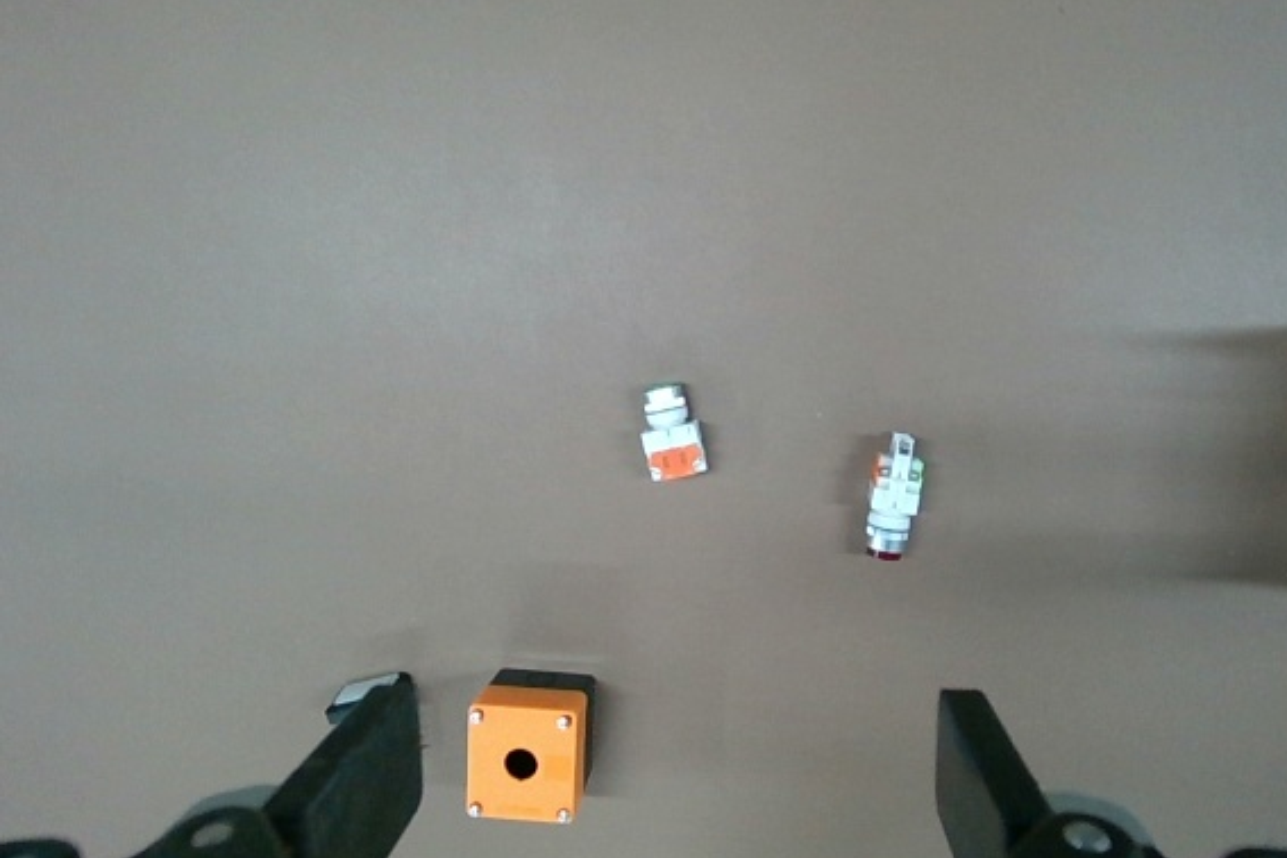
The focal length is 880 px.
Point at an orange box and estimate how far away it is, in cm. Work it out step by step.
Location: (527, 772)
Opposite edges: (469, 742), (589, 750)
Span in pixels = √((589 - 469)² + (750 - 742)²) = 120 px
True span ≈ 7.8 cm
Distance from the camera = focal length × true span / span in pixels = 880 × 7.8 / 120 = 57.2 cm
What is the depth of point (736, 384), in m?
0.608
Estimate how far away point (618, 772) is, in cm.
63.4
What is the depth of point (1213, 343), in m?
0.593
